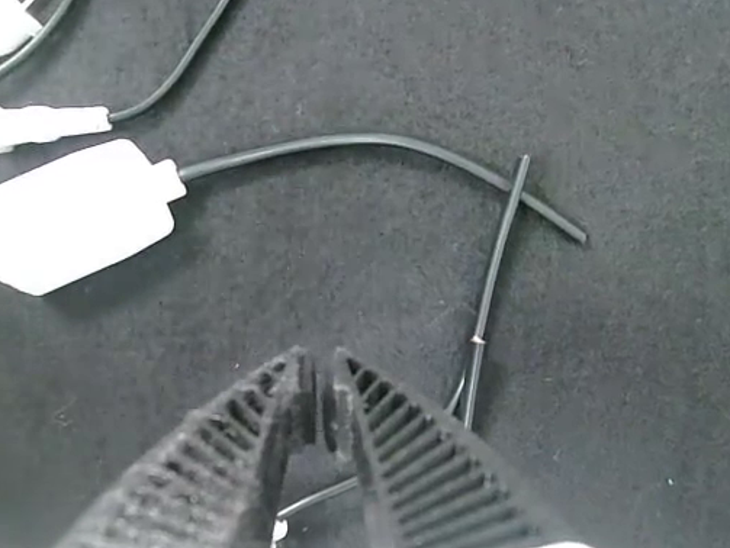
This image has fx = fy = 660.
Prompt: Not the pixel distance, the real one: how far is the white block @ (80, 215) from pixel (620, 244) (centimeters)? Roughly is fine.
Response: 15 centimeters.

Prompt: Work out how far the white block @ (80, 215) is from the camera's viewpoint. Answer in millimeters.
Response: 186 millimeters.

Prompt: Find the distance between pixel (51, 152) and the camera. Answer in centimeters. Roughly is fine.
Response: 21 centimeters.

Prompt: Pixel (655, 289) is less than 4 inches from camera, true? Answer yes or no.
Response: No.

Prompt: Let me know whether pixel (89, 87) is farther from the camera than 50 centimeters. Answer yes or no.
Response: No.

